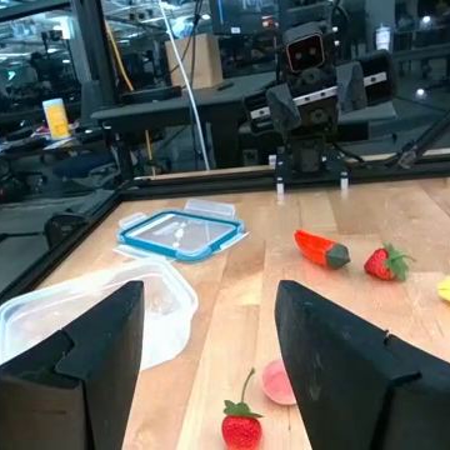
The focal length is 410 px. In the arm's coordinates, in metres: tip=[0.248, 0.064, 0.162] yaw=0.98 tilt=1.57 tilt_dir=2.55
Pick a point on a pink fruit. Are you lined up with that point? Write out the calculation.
Pink fruit: at (276, 386)
Where the gripper would land if lowered vertically: below the picture
Gap right in the picture ≈ 0.039 m
Gap up in the picture ≈ 0.141 m
Picture right, in the arm's axes = (cos(yaw), sin(yaw)) = (cos(0.98), sin(0.98)) = (0.557, 0.830)
Picture up, in the arm's axes = (-sin(yaw), cos(yaw)) = (-0.830, 0.557)
Move = gap right × picture right + gap up × picture up = 0.039 × (0.557, 0.830) + 0.141 × (-0.830, 0.557) = (-0.095, 0.111) m
Goal = tip + move = (0.248, 0.064) + (-0.095, 0.111) = (0.153, 0.175) m
Distance to move = √((-0.095)² + 0.111²) = 0.146 m
Lined up (within 0.02 m)? 0.146 ≥ 0.02, so no
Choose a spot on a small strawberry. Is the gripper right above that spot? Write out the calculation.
Small strawberry: at (385, 266)
Where the gripper would land if lowered vertically: below the picture
Gap right in the picture ≈ 0.182 m
Gap up in the picture ≈ 0.275 m
Picture right, in the arm's axes = (cos(yaw), sin(yaw)) = (cos(0.98), sin(0.98)) = (0.557, 0.830)
Picture up, in the arm's axes = (-sin(yaw), cos(yaw)) = (-0.830, 0.557)
Move = gap right × picture right + gap up × picture up = 0.182 × (0.557, 0.830) + 0.275 × (-0.830, 0.557) = (-0.127, 0.304) m
Goal = tip + move = (0.248, 0.064) + (-0.127, 0.304) = (0.121, 0.368) m
Distance to move = √((-0.127)² + 0.304²) = 0.329 m
Lined up (within 0.02 m)? 0.329 ≥ 0.02, so no
